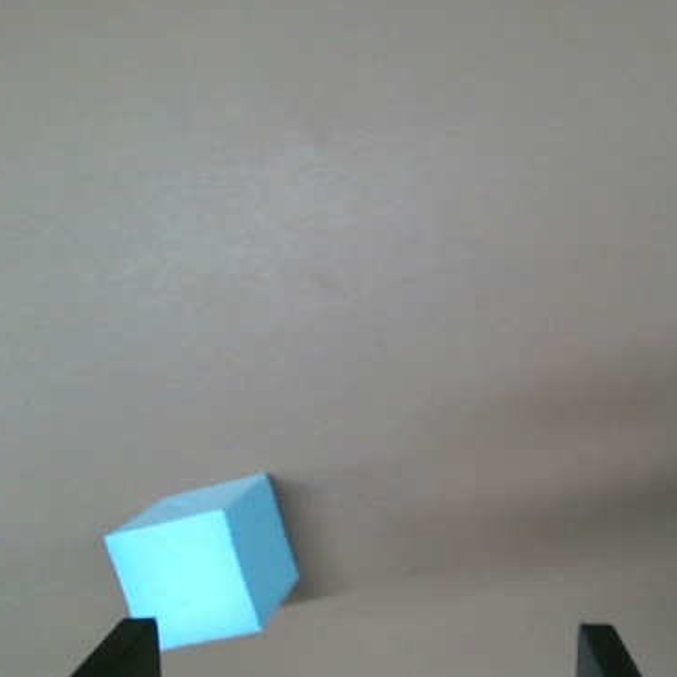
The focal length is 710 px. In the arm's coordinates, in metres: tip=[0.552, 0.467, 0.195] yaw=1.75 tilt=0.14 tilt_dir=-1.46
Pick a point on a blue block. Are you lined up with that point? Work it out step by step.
Blue block: at (202, 560)
Spot straight below the gripper: (450, 453)
Offset right in the image ≈ -0.107 m
Offset up in the image ≈ -0.037 m
Image right, in the arm's axes = (cos(yaw), sin(yaw)) = (cos(1.75), sin(1.75)) = (-0.178, 0.984)
Image up, in the arm's axes = (-sin(yaw), cos(yaw)) = (-0.984, -0.178)
Move = offset right · image right + offset up · image up = -0.107 · (-0.178, 0.984) + (-0.037) · (-0.984, -0.178) = (0.055, -0.099) m
Target = tip + move = (0.552, 0.467) + (0.055, -0.099) = (0.607, 0.368) m
Distance to move = √(0.055² + (-0.099)²) = 0.113 m
Lined up (within 0.02 m)? 0.113 ≥ 0.02, so no
